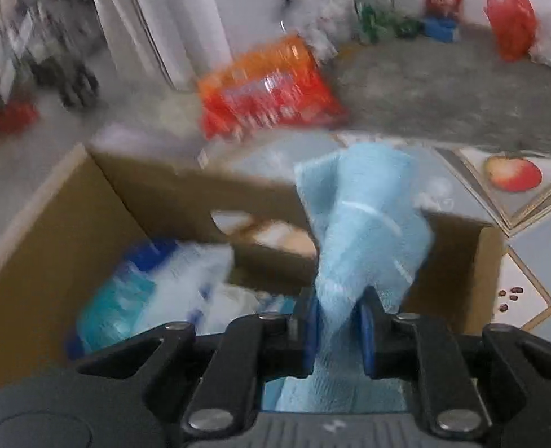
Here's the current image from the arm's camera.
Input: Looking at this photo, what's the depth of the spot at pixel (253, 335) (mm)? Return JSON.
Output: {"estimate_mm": 87}
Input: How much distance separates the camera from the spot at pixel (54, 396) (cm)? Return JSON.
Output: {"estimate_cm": 6.1}
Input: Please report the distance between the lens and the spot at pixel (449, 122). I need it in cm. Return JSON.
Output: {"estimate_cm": 108.7}
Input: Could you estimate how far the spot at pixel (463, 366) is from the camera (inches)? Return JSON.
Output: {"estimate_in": 2.7}
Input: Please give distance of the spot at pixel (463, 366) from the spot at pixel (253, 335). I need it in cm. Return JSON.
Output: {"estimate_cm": 4.3}
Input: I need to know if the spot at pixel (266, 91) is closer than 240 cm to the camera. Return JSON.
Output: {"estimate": true}
